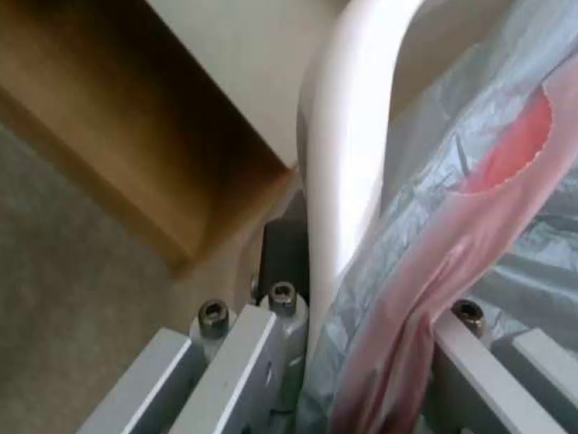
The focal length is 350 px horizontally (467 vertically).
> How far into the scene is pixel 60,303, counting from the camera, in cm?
43.6 cm
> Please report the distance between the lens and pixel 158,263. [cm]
53.9 cm
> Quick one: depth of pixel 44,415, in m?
0.395 m
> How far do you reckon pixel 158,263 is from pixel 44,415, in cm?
20.2 cm
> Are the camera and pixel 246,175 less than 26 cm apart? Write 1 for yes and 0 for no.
0
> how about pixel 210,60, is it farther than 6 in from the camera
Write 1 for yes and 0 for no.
1
